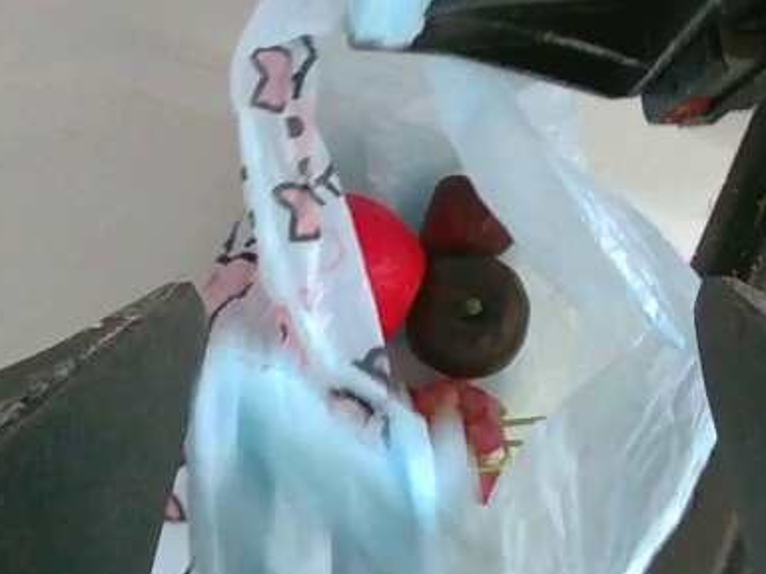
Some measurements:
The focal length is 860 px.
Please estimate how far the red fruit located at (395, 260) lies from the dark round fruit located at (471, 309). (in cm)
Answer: Approx. 4.7 centimeters
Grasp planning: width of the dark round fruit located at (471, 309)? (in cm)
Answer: Approx. 5.7 centimeters
